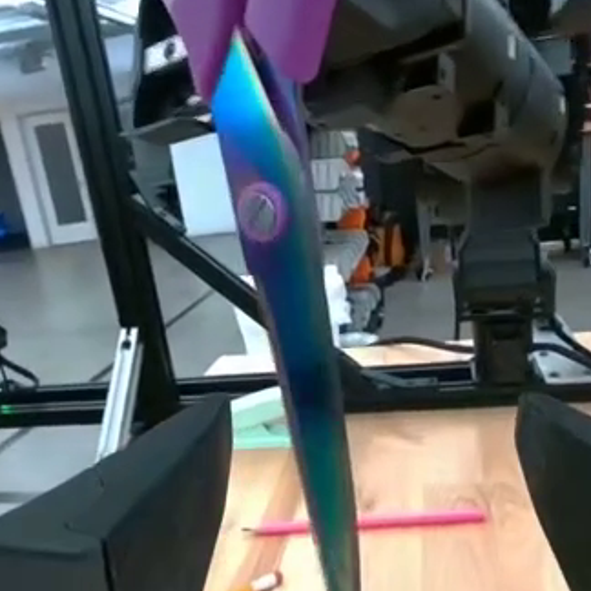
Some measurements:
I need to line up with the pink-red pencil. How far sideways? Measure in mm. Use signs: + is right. +78
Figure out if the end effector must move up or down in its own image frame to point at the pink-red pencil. down
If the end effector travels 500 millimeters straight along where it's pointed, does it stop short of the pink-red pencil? No
